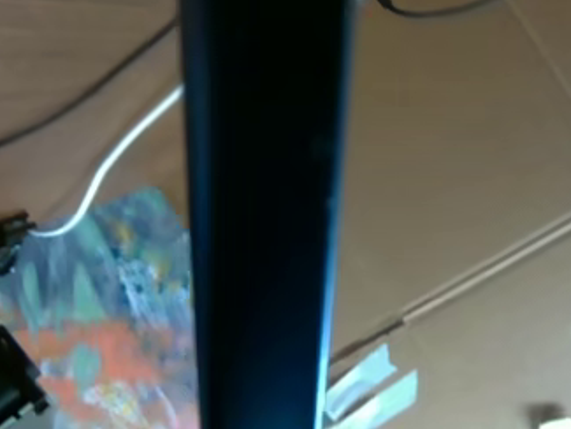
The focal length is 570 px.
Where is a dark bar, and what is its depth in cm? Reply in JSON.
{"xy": [266, 13], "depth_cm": 3.9}
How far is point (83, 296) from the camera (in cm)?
108.1
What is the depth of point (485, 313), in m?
0.891
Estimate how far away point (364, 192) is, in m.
0.886
